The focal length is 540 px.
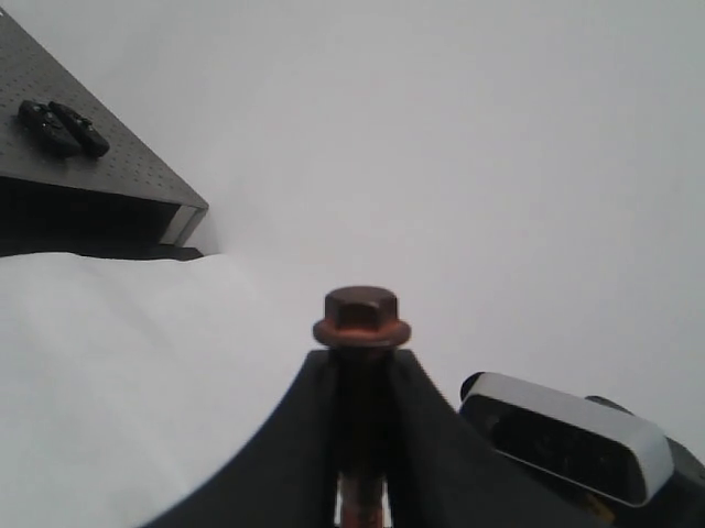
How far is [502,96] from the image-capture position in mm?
713

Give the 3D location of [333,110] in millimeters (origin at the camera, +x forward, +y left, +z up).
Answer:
(803, 30, 192)

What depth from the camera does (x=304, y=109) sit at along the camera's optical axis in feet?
2.695

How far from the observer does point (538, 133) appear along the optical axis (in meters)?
0.698

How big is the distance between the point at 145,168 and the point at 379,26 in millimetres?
409

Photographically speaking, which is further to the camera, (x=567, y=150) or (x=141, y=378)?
(x=567, y=150)

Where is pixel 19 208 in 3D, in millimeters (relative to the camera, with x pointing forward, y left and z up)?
(589, 358, 34)

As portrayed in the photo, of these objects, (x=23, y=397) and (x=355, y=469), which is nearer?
(x=355, y=469)

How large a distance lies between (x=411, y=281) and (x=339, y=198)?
161 mm

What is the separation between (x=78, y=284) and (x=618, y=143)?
2.088 feet

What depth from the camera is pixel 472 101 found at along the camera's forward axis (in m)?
0.728

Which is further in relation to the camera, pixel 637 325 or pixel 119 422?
pixel 637 325

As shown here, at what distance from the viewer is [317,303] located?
806 millimetres

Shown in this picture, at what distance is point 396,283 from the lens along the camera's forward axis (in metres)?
0.762

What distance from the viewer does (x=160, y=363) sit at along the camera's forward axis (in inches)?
21.62

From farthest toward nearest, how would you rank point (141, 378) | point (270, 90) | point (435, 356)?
point (270, 90) > point (435, 356) > point (141, 378)

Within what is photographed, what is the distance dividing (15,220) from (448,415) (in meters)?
0.637

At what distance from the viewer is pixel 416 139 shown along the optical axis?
755 mm

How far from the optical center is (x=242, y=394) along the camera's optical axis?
59.5 cm

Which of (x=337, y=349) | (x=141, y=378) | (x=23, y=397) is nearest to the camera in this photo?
(x=337, y=349)

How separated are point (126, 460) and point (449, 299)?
1.460 ft

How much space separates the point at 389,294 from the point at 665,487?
0.548 feet

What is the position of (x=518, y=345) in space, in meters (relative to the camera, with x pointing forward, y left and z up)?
(0.699, -0.211, -0.136)
